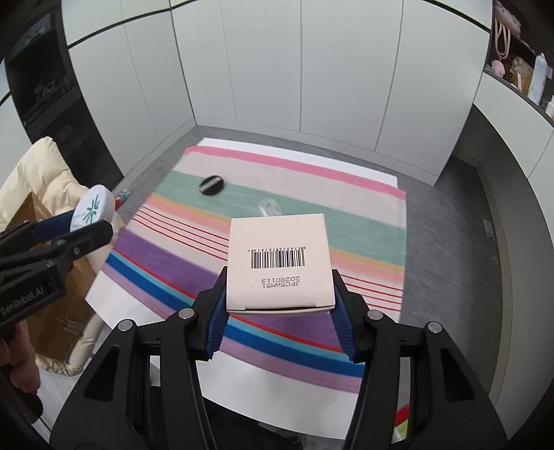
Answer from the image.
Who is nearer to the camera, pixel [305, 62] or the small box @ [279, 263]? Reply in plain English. The small box @ [279, 263] is closer to the camera.
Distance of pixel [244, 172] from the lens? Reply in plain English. Roughly 476 mm.
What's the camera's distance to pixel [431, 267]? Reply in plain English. Looks like 773 mm.
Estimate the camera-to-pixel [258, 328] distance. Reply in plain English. Looks like 281 mm.
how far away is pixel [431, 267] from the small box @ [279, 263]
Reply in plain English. My estimate is 993 mm.
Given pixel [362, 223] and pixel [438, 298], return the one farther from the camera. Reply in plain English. It's pixel [438, 298].
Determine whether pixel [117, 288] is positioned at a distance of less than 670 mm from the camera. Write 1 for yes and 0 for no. 1
